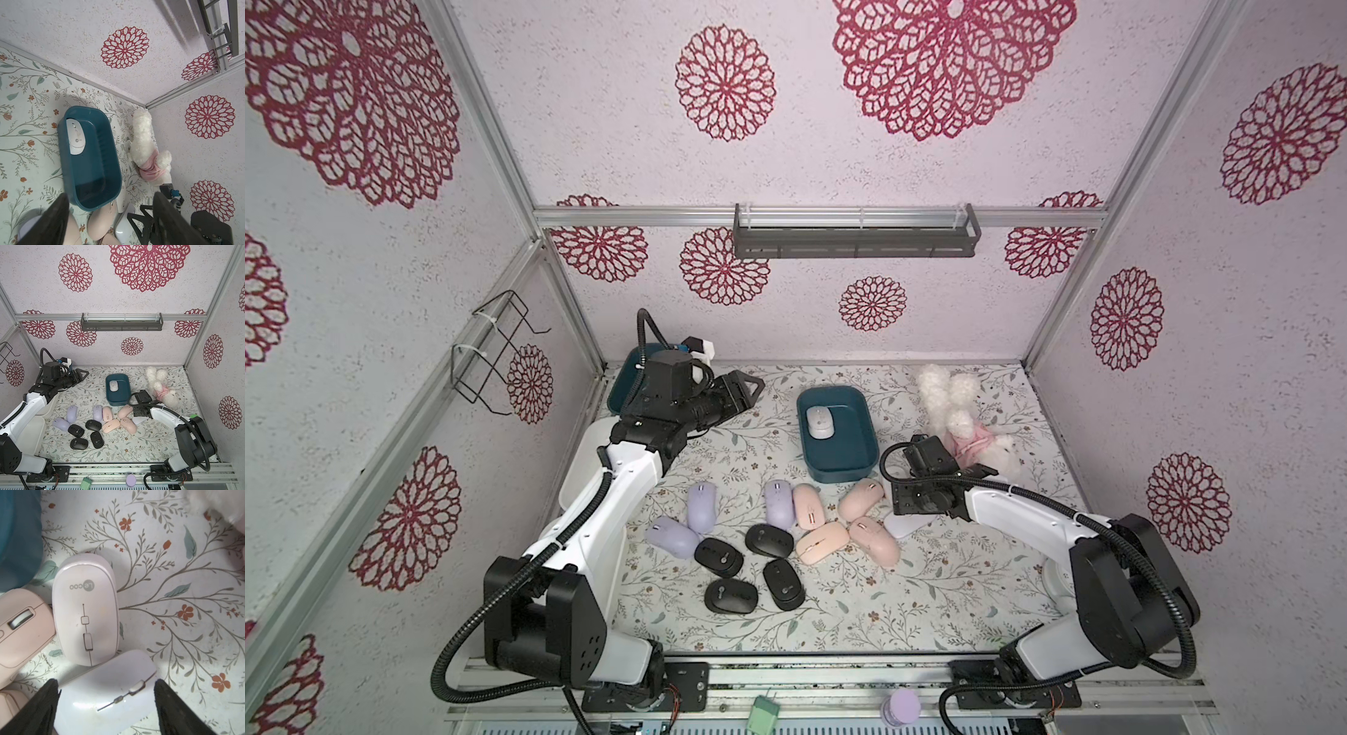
Estimate the camera's range to the floral table @ (x=187, y=638). Give it in cm.
15
Estimate the distance from the camera to the point at (x=207, y=654). Give it in cm.
16
Is the point at (x=47, y=521) further away from the camera than the peach-pink mouse @ (x=3, y=638)? (yes/no)
Yes.
What's the camera's distance to the point at (x=40, y=617) in cm?
11
Could you work out the distance between the floral table @ (x=187, y=638) and the peach-pink mouse @ (x=3, y=638) in cm?
17
Estimate, in the real 3D scene, the distance from the point at (x=179, y=541) to the point at (x=47, y=521). Give it in cm.
14
Give me the depth of the point at (x=204, y=615). Give it in cm.
15
What is the distance between the camera and the point at (x=179, y=541) in cm?
15
